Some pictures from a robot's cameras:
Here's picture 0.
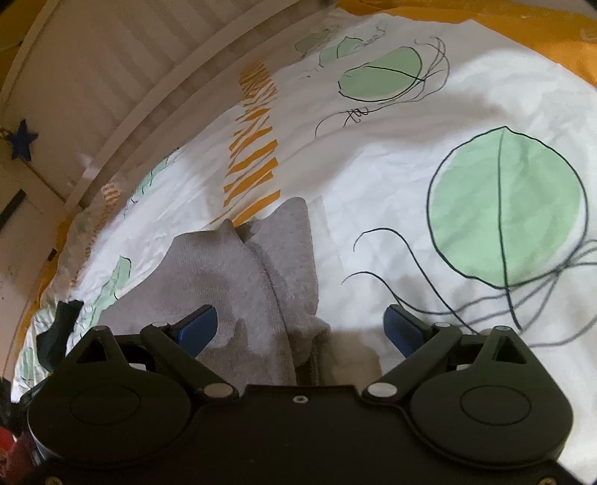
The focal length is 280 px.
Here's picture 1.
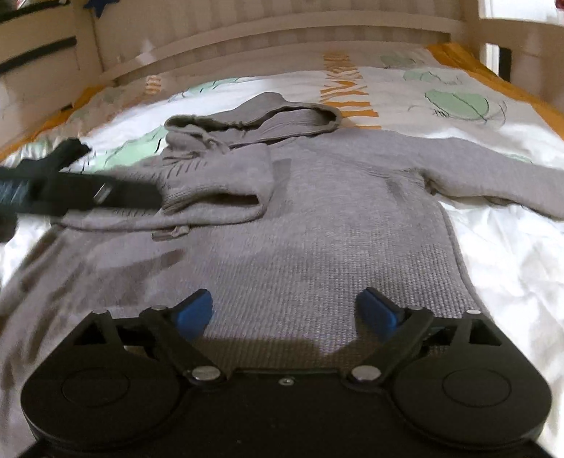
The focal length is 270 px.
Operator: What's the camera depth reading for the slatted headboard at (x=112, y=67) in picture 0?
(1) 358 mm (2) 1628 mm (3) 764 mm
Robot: (3) 764 mm
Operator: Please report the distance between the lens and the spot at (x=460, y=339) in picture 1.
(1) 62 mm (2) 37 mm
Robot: (1) 62 mm
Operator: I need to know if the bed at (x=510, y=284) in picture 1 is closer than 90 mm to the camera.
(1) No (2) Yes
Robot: (1) No
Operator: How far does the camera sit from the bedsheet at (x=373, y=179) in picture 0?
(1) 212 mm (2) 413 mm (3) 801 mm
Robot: (1) 212 mm
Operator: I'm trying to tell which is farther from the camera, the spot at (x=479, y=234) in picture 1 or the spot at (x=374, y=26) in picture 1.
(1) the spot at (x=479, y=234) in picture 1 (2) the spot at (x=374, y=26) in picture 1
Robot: (2) the spot at (x=374, y=26) in picture 1
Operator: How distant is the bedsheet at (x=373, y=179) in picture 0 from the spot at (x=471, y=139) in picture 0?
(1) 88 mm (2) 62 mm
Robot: (1) 88 mm
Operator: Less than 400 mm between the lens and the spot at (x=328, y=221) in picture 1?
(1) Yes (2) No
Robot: (1) Yes
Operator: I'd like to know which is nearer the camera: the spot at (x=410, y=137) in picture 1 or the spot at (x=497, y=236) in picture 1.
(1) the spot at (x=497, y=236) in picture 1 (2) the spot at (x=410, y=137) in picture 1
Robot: (1) the spot at (x=497, y=236) in picture 1
